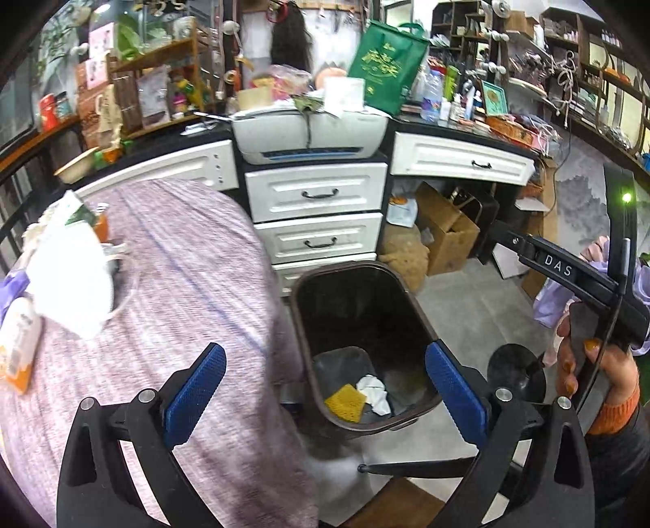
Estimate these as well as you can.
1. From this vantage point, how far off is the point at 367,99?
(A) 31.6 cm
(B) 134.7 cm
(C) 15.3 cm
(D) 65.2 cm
D
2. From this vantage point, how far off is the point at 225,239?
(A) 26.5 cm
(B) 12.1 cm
A
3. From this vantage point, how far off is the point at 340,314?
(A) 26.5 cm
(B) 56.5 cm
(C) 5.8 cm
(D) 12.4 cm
B
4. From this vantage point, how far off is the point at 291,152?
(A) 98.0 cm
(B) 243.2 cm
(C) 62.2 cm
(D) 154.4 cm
C
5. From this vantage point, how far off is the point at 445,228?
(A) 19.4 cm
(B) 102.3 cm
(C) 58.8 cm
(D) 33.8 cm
B
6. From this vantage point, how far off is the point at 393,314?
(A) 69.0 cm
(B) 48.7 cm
B
